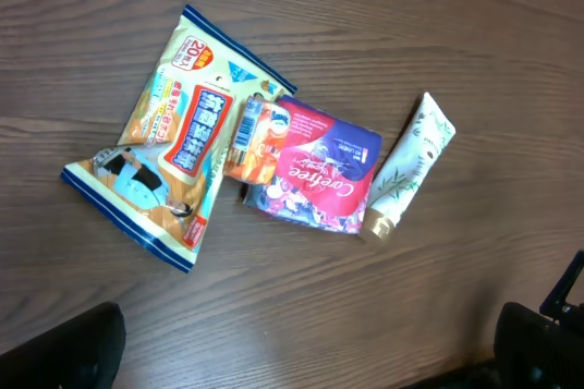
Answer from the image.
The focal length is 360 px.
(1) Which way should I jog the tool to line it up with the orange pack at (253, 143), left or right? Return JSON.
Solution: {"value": "left"}
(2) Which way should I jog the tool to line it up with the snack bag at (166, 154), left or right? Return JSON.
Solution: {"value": "left"}
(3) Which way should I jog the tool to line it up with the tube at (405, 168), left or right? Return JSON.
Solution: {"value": "right"}
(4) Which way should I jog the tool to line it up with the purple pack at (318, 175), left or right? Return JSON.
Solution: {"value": "right"}
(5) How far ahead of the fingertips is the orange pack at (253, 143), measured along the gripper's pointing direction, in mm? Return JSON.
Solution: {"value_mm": 230}
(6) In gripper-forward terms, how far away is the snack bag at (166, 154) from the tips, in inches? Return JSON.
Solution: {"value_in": 9.9}
